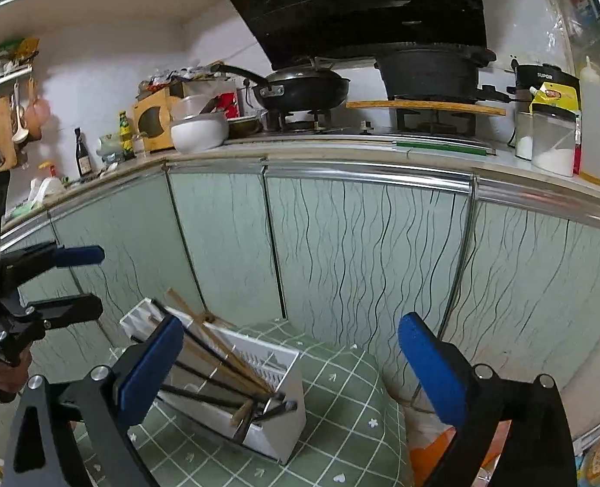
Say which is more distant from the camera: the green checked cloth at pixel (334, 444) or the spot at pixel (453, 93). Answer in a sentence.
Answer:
Between the green checked cloth at pixel (334, 444) and the spot at pixel (453, 93), the one lying at greater depth is the spot at pixel (453, 93).
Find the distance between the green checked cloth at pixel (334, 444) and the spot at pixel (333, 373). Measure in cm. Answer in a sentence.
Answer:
As the crow flies, the green checked cloth at pixel (334, 444) to the spot at pixel (333, 373) is 13.1cm.
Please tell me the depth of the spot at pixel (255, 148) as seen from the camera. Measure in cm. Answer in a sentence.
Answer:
From the lens, the spot at pixel (255, 148) is about 59.6cm away.
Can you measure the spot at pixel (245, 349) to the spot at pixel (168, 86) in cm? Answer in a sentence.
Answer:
Taking depth into account, the spot at pixel (245, 349) and the spot at pixel (168, 86) are 114.0cm apart.
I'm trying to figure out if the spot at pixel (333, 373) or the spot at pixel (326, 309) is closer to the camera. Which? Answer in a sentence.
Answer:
Between the spot at pixel (333, 373) and the spot at pixel (326, 309), the lens is nearest to the spot at pixel (333, 373).
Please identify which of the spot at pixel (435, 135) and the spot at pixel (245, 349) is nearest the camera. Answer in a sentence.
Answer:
Out of the spot at pixel (435, 135) and the spot at pixel (245, 349), closest to the camera is the spot at pixel (245, 349).
